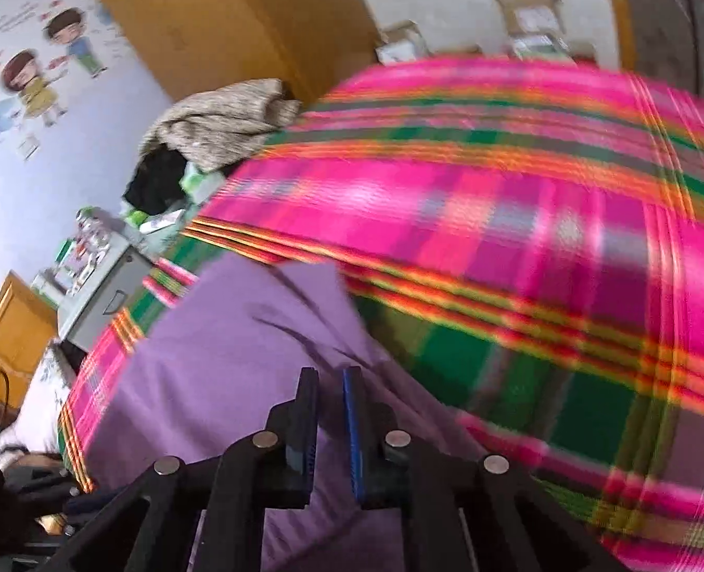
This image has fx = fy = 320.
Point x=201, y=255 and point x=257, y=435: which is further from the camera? Point x=201, y=255.
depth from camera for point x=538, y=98 Roughly 24.8 cm.
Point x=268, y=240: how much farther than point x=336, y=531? Roughly 15.9 cm.
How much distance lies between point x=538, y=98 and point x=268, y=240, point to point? Roughly 31.0 cm.
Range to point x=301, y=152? Roughly 33.9 cm.
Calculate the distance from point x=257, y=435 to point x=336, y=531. Roughly 6.5 cm.
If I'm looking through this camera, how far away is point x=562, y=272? Roughly 14.4 cm.
